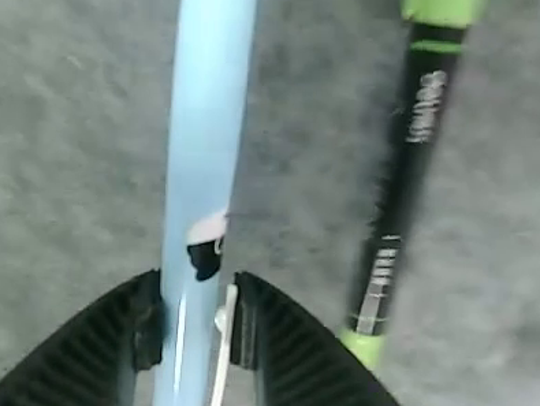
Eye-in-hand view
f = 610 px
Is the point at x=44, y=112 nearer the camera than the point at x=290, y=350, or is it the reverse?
the point at x=290, y=350
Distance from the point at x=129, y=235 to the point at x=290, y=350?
0.064 metres
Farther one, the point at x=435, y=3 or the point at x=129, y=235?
the point at x=129, y=235
